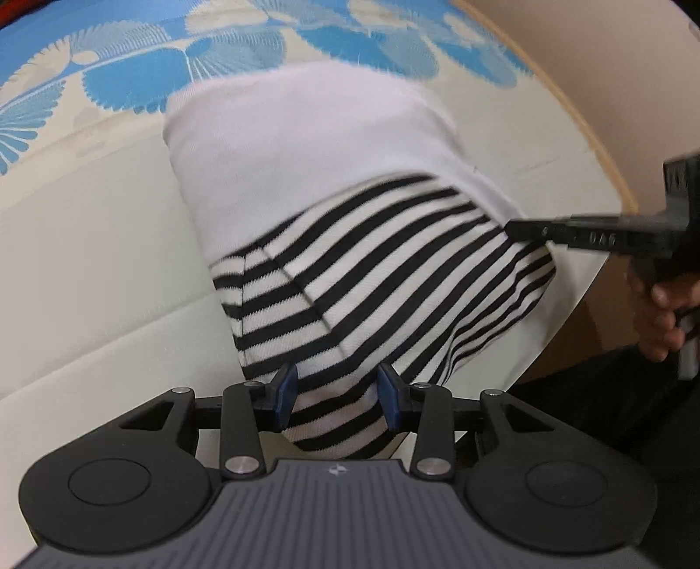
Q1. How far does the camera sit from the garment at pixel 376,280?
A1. 6.6 inches

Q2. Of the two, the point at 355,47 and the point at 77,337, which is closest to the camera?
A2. the point at 77,337

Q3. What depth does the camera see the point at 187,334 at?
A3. 7.5 inches

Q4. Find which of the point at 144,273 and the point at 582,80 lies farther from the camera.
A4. the point at 582,80

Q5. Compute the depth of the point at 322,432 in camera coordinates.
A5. 6.1 inches

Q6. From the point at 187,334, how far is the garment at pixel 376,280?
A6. 4.9 inches

